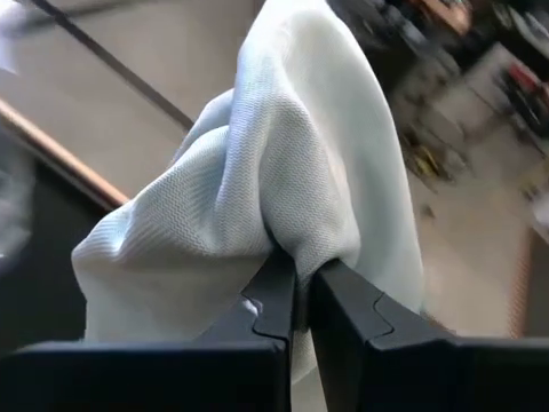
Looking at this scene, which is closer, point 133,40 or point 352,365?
point 352,365

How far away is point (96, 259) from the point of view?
114mm

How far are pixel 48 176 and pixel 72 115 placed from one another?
1258 millimetres

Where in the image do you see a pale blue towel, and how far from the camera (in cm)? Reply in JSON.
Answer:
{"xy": [285, 184], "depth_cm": 9.8}

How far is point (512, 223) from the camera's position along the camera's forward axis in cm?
305.8

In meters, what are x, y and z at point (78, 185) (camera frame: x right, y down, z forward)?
(-0.237, -0.024, 0.446)

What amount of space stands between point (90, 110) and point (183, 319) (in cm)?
171.4

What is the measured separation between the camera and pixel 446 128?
312.0 cm

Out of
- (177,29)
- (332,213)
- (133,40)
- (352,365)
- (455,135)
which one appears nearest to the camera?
(352,365)

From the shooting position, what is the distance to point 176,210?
102mm

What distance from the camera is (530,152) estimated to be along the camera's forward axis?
3998 millimetres

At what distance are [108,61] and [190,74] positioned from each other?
0.432 meters

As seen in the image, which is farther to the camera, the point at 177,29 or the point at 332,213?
the point at 177,29

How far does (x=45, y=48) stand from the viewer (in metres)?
1.643

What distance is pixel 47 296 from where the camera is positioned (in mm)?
379

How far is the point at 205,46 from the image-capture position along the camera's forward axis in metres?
2.270

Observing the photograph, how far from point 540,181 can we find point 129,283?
4573 mm

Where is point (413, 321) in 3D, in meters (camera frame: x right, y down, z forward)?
(0.024, 0.020, 0.065)
